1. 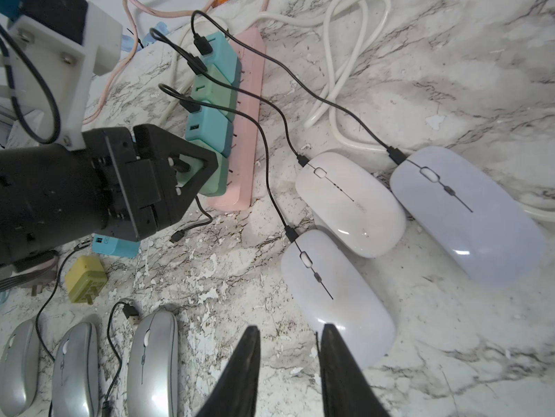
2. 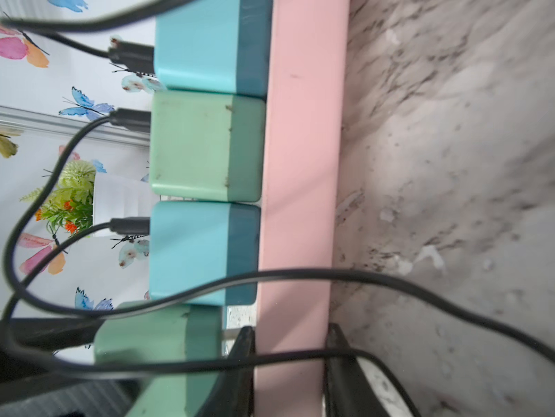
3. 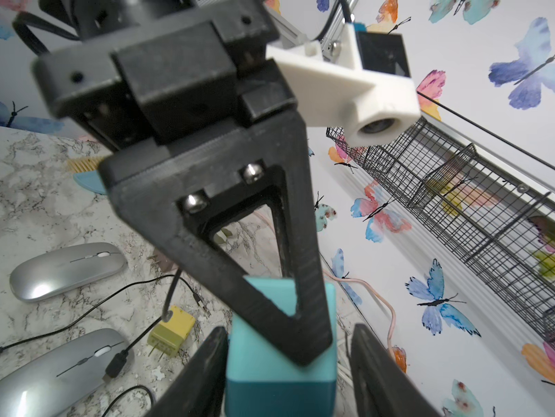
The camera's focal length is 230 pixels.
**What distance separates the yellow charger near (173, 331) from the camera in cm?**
About 30.4 cm

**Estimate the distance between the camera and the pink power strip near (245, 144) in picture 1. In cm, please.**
About 26.0 cm

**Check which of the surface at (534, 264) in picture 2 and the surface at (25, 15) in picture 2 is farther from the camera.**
The surface at (25, 15) in picture 2

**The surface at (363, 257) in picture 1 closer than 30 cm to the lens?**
Yes

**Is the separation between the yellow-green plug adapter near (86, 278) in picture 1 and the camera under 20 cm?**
No

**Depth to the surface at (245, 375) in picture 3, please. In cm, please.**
About 7.9 cm

